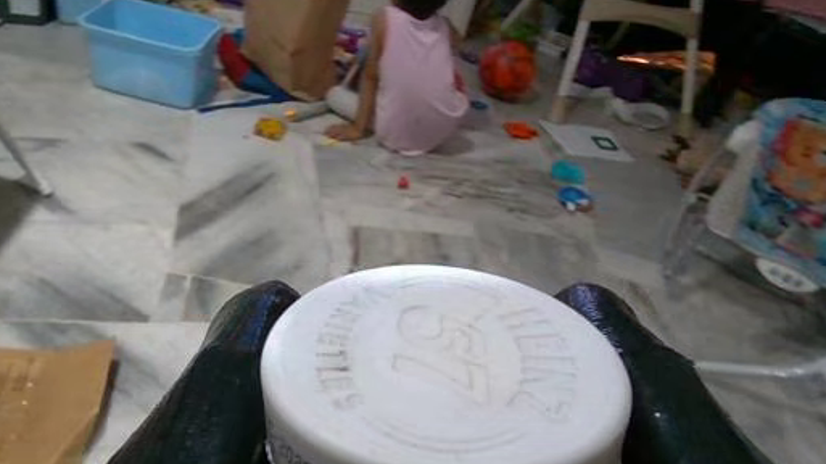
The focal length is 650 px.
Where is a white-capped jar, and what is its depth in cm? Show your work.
Position in the image: (445, 424)
Edges: (266, 444), (622, 444)
Size in the image = 622 - 266 = 356 px
Physical size ≈ 3.4 cm
Depth = focal length * physical size / size in the image = 650 * 3.4 / 356 = 6.2 cm
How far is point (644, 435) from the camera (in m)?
0.063
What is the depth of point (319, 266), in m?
1.303
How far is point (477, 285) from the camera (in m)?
0.077
